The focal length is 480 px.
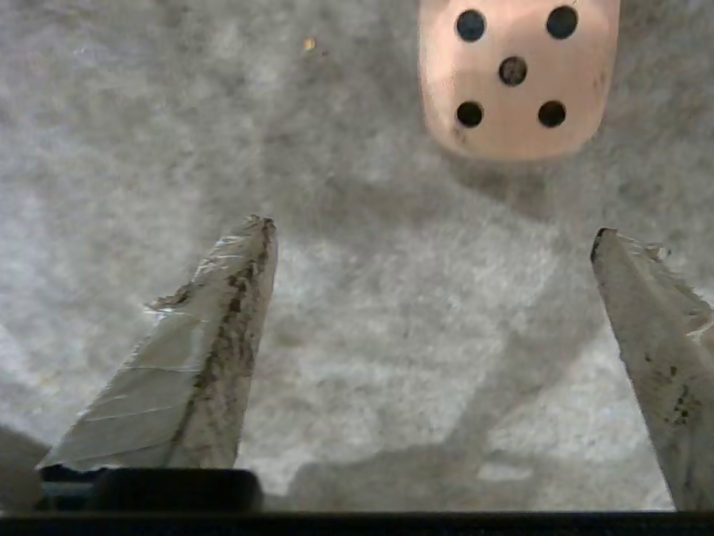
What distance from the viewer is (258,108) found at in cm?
21.2

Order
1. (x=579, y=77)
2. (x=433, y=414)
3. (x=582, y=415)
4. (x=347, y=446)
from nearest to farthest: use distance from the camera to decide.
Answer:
(x=579, y=77)
(x=582, y=415)
(x=433, y=414)
(x=347, y=446)

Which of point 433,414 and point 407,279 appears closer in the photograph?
point 407,279

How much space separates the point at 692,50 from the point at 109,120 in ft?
0.810

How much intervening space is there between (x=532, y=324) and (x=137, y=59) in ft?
0.710

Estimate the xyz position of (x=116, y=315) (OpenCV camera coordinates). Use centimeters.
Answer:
(-14.6, 2.9, 30.2)

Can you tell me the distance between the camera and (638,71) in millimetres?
163

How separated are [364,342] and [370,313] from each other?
21mm

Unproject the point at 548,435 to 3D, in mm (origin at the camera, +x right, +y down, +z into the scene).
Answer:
(105, 93, 254)

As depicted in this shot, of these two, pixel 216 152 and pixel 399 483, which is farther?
pixel 399 483

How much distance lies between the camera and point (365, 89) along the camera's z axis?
0.195 m

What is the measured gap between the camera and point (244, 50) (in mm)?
202

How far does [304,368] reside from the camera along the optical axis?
0.281 meters

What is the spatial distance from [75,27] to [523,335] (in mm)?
247

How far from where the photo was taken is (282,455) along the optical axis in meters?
0.325

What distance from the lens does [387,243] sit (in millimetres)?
225

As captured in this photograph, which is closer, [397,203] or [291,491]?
[397,203]

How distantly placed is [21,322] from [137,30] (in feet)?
0.729

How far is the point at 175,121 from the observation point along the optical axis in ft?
0.743

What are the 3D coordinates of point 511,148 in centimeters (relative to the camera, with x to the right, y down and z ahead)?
(4.7, -3.7, 14.4)

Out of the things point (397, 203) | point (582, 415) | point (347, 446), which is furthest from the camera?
point (347, 446)

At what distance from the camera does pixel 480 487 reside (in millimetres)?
289
